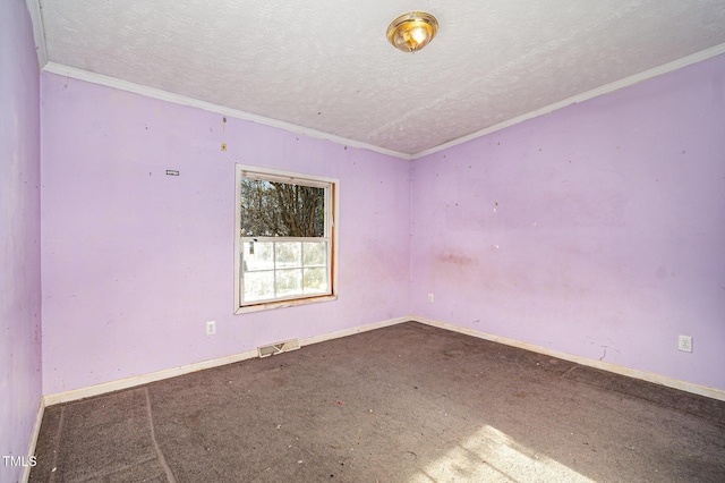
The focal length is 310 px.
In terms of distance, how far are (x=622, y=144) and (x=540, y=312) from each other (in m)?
1.72

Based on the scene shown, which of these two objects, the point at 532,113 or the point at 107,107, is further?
the point at 532,113

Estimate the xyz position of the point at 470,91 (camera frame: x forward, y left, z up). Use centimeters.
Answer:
(273, -96, 133)

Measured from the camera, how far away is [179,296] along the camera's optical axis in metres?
2.73

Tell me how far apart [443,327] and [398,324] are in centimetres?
62

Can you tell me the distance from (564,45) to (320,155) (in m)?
2.46

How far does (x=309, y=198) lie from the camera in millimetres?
3721

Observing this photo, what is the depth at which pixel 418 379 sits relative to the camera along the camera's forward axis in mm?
2664

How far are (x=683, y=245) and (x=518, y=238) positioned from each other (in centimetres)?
128

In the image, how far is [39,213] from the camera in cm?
211

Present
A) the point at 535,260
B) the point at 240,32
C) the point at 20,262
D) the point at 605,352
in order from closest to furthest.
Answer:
the point at 20,262 → the point at 240,32 → the point at 605,352 → the point at 535,260

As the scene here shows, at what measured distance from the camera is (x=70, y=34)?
6.40 ft

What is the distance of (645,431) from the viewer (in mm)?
1905

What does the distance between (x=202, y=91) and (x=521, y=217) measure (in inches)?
133

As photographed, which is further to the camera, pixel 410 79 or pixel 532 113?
pixel 532 113

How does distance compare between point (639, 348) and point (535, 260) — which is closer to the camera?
point (639, 348)

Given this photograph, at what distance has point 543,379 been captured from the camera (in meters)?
2.63

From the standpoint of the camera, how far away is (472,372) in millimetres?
2789

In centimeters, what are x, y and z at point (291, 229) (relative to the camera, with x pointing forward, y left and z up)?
(354, 81, 14)

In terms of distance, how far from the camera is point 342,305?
3855mm

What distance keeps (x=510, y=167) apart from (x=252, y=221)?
2.90 meters

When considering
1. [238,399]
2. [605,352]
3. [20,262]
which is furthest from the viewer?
[605,352]

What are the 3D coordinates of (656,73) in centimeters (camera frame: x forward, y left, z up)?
(247, -235, 135)
